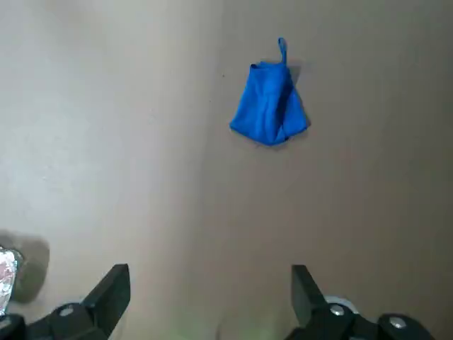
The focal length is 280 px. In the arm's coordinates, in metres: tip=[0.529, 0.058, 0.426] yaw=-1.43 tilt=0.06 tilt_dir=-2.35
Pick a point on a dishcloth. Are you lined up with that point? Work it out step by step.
Dishcloth: at (270, 105)
Spot straight below the gripper: (216, 164)
Gap right in the picture ≈ 0.108 m
Gap up in the picture ≈ 0.116 m
Picture right, in the arm's axes = (cos(yaw), sin(yaw)) = (cos(-1.43), sin(-1.43)) = (0.140, -0.990)
Picture up, in the arm's axes = (-sin(yaw), cos(yaw)) = (0.990, 0.140)
Move = gap right × picture right + gap up × picture up = 0.108 × (0.140, -0.990) + 0.116 × (0.990, 0.140) = (0.130, -0.091) m
Goal = tip + move = (0.529, 0.058) + (0.130, -0.091) = (0.659, -0.033) m
Length of the move = √(0.130² + (-0.091)²) = 0.159 m
Lined up (within 0.02 m)? 0.159 ≥ 0.02, so no
